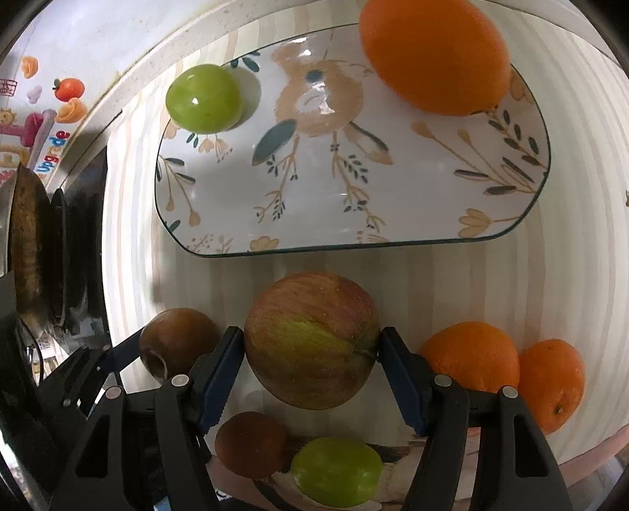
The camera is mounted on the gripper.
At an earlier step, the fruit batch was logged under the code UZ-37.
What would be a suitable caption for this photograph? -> A robotic gripper is positioned around an apple among assorted fruits and a decorated dish.
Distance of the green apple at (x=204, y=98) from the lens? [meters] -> 0.123m
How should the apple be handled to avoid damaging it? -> Grip gently to prevent bruising.
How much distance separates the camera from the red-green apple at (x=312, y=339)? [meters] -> 0.084m
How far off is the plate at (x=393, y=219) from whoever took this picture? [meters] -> 0.120m
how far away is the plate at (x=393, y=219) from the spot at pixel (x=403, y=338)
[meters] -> 0.070m
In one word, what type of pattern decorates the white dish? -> Floral
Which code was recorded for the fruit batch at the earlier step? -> The fruit batch was recorded under the code UZ-37.
